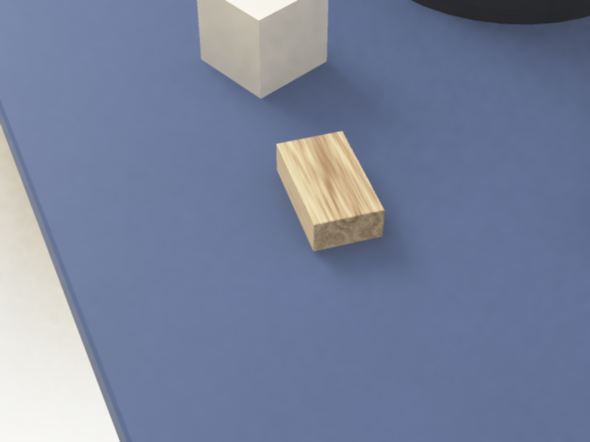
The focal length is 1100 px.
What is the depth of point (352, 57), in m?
0.65
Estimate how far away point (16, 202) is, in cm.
188.5
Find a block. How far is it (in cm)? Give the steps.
Position in the image: (329, 191)
Edges: (293, 205), (364, 174)
Apparent span = sqrt((364 - 293)^2 + (205 - 174)^2) = 77 px
Physical span ≈ 3.8 cm
Distance = focal length * physical span / apparent span = 1100 * 3.8 / 77 = 54.3 cm
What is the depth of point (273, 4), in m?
0.59
